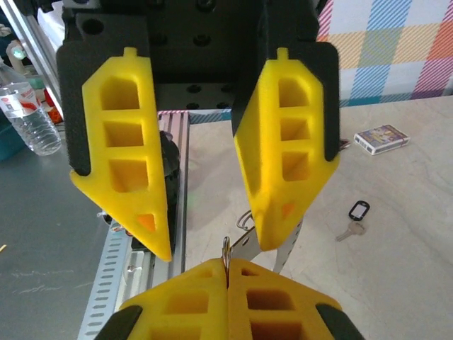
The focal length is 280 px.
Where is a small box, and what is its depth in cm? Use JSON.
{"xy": [384, 138], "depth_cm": 56.6}
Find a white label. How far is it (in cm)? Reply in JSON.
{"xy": [19, 104], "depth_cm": 56.0}
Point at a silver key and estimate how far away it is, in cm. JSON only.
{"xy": [356, 228], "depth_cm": 43.8}
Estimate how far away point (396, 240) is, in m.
0.42
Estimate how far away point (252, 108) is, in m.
0.10
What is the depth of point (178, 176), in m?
0.55
